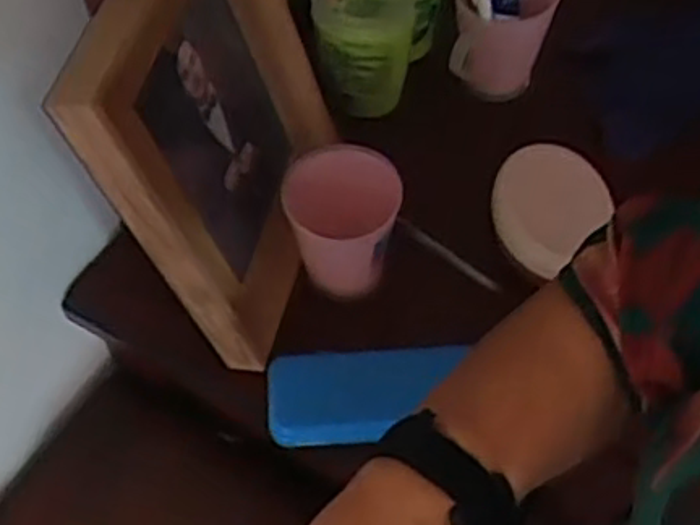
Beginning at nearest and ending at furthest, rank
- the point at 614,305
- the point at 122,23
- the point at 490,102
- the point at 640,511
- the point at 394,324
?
the point at 640,511 < the point at 614,305 < the point at 122,23 < the point at 394,324 < the point at 490,102

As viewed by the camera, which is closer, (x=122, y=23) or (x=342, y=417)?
(x=122, y=23)

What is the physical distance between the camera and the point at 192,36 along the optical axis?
0.748 m

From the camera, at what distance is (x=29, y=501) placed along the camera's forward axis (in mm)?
895

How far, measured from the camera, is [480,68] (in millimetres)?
865

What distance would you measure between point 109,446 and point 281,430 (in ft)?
1.025

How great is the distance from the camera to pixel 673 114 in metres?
1.041

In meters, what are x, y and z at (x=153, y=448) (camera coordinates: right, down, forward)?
(-0.209, 0.197, 0.963)

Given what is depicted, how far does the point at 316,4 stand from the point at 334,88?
78 mm

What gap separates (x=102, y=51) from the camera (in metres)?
0.589

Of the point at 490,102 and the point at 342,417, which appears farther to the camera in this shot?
the point at 490,102

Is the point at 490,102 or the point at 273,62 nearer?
the point at 273,62

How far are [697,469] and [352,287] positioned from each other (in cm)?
44.2

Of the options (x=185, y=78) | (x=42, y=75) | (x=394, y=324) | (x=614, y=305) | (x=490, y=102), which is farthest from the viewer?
(x=490, y=102)

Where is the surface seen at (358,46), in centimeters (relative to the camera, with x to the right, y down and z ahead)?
(0.7, -19.3, 84.6)

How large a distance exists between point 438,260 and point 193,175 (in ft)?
0.737

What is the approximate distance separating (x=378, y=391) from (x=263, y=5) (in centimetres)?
32.9

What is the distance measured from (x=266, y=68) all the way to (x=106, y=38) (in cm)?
23.8

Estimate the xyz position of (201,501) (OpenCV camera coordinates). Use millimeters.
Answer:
(-164, 265, 1006)

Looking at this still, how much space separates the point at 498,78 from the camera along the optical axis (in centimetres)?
87.7

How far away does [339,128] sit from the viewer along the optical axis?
0.948 meters

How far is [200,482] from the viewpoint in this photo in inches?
39.49

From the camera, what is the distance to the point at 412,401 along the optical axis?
2.279 ft
